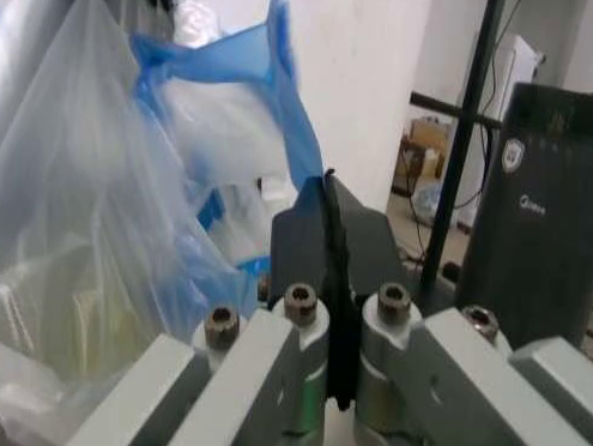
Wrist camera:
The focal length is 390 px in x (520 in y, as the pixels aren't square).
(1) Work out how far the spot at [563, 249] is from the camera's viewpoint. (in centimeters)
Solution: The camera is 65.9 centimeters from the spot at [563, 249].
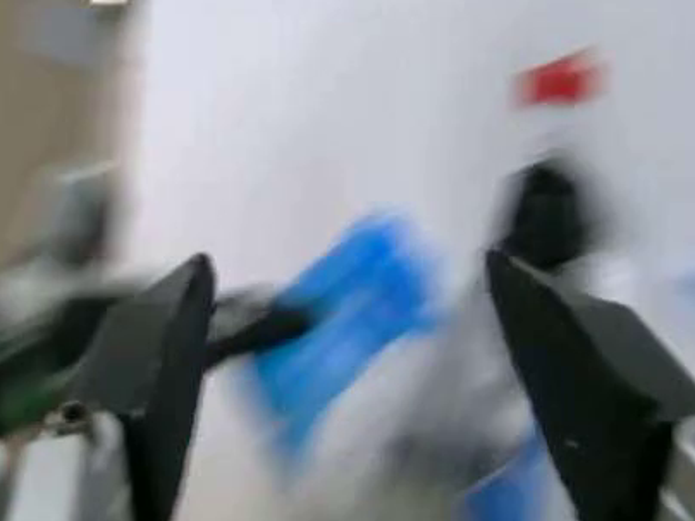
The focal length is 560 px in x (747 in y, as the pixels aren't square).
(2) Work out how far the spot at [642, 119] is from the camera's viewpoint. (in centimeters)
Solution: The camera is 45.8 centimeters from the spot at [642, 119].
